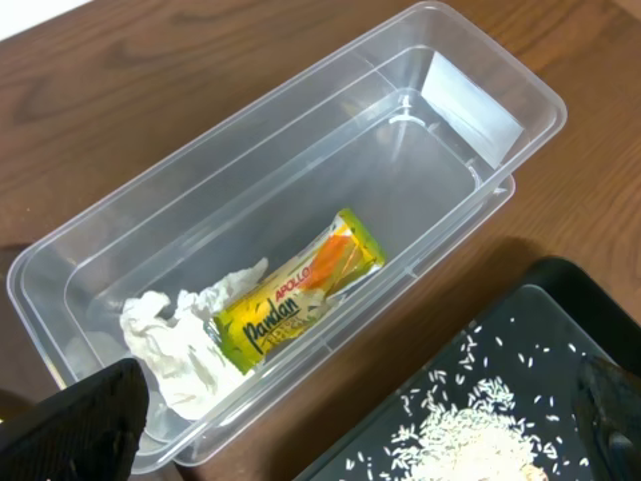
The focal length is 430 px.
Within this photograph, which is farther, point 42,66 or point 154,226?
point 42,66

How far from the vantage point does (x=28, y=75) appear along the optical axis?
0.412 metres

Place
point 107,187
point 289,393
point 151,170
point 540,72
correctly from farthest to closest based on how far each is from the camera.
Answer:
point 540,72, point 107,187, point 289,393, point 151,170

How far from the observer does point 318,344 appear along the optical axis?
29.4 cm

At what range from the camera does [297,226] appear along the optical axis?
13.73 inches

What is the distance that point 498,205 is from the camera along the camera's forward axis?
0.352 m

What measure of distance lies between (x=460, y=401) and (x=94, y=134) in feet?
1.204

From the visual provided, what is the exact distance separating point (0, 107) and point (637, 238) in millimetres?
561

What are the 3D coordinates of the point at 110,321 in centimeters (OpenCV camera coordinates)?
(-14.1, 5.4, 30.2)

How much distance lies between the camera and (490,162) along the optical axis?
0.347 metres

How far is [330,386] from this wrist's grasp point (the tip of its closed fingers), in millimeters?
218

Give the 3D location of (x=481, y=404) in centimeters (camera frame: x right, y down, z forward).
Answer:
(11.1, 11.3, 29.2)

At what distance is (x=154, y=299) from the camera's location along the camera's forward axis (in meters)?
0.296

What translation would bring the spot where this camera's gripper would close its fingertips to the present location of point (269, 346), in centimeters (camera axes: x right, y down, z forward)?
(-4.0, 3.6, 19.5)

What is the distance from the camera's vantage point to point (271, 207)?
35.4 cm

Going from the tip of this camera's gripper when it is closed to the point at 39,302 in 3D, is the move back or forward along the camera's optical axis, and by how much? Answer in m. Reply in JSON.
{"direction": "forward", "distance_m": 0.134}

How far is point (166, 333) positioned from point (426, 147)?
0.254 meters

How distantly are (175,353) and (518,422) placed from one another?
0.765ft

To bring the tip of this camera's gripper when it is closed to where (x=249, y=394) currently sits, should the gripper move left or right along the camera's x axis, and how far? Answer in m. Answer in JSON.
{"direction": "left", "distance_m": 0.047}

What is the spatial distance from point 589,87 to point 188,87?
381 mm

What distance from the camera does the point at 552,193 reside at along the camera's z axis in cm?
35.8

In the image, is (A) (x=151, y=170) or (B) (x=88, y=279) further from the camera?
(B) (x=88, y=279)

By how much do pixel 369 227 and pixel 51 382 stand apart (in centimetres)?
25.0

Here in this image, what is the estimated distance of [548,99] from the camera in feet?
0.873

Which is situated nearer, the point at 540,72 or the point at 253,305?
the point at 253,305

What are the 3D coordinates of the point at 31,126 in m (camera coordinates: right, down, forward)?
(-0.250, -0.099, 0.391)

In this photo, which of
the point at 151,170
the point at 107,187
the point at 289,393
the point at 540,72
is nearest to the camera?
the point at 151,170
